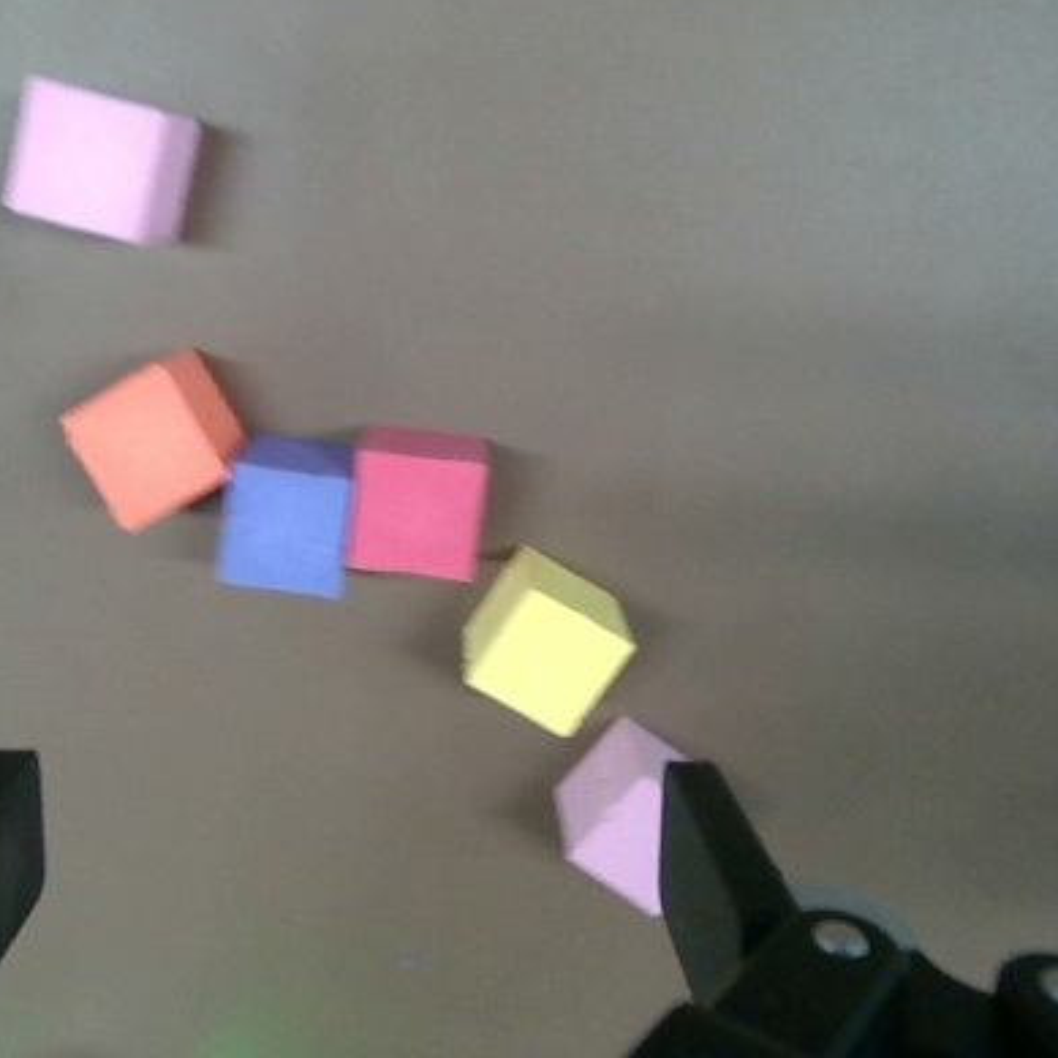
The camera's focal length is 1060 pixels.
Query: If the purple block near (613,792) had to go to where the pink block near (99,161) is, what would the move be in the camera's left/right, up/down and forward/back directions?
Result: Left: 24.4 cm, up: 30.8 cm and back: 6.9 cm
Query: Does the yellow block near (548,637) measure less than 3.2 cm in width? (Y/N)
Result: N
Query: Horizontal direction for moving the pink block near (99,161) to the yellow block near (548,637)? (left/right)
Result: Right
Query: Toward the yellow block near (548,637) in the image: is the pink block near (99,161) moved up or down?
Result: Down
